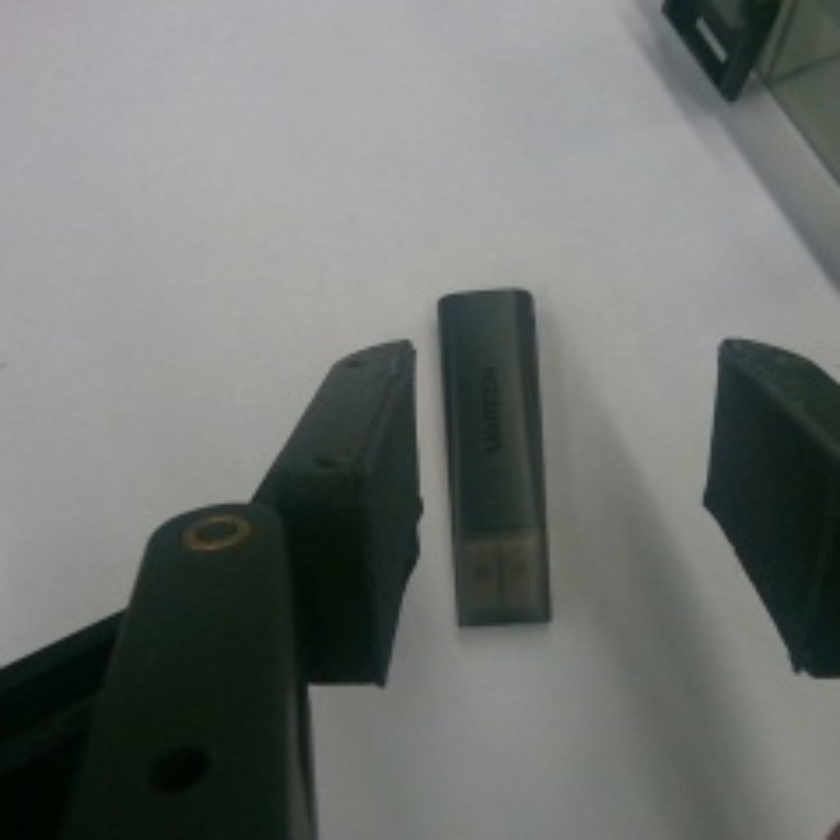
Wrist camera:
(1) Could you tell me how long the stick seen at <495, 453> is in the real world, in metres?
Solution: I'd guess 0.060 m.
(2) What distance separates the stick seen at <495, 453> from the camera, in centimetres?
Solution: The depth is 13.4 cm.
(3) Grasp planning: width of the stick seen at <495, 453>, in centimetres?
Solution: 1.6 cm, roughly.
